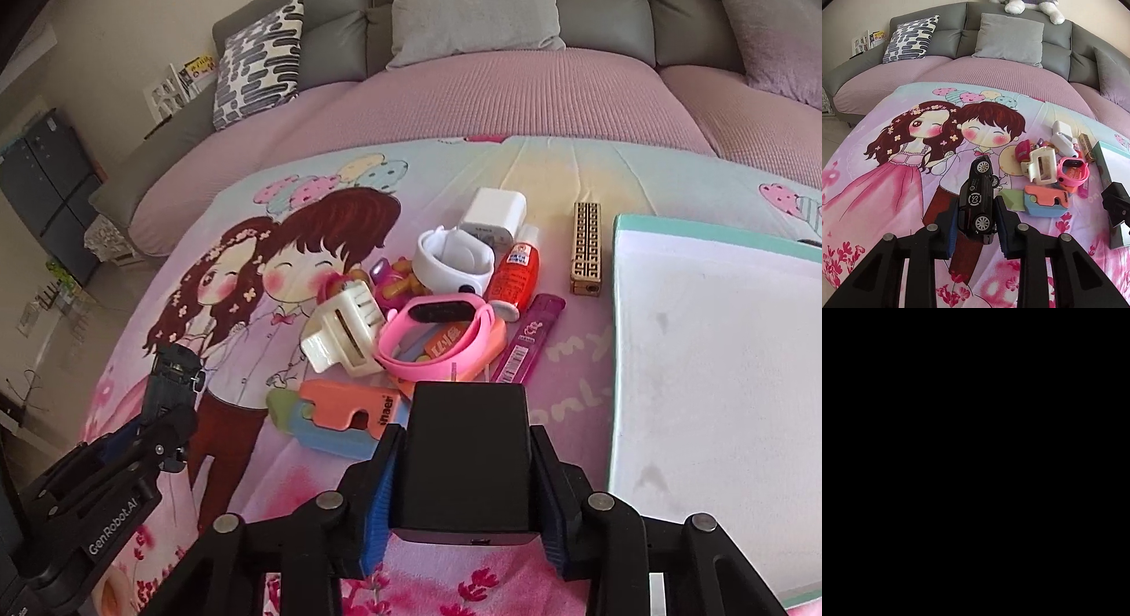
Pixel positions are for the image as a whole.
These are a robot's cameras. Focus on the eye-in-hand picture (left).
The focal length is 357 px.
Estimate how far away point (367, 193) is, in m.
0.33
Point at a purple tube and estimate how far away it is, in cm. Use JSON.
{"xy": [530, 346], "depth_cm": 20.2}
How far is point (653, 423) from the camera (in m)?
0.17
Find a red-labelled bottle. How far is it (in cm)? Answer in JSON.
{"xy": [520, 273], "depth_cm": 21.9}
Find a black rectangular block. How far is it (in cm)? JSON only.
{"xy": [469, 454], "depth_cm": 9.8}
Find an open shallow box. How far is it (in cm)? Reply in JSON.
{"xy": [628, 373], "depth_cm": 18.4}
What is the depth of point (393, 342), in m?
0.20
